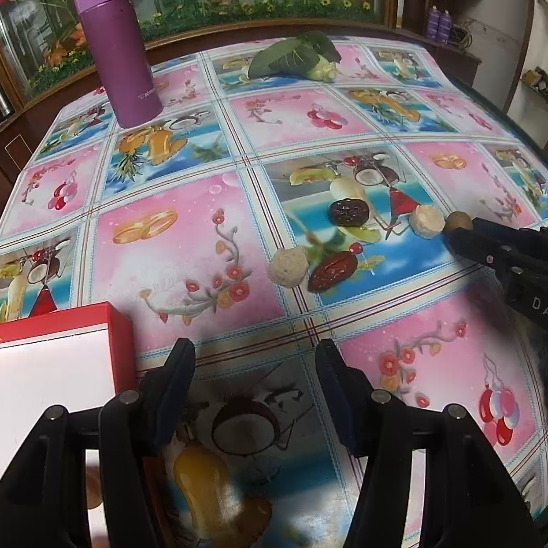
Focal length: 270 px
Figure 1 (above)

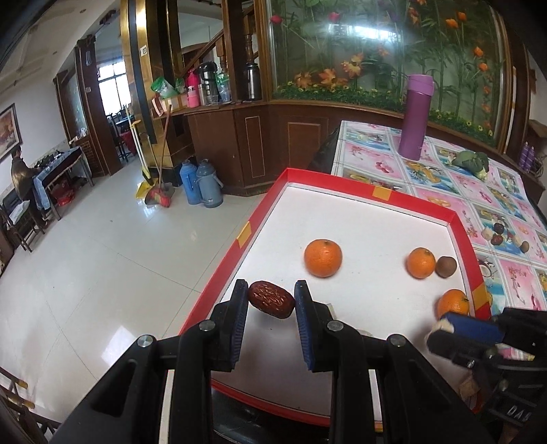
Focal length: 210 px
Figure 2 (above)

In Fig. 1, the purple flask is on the left.
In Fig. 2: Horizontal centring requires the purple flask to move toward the left.
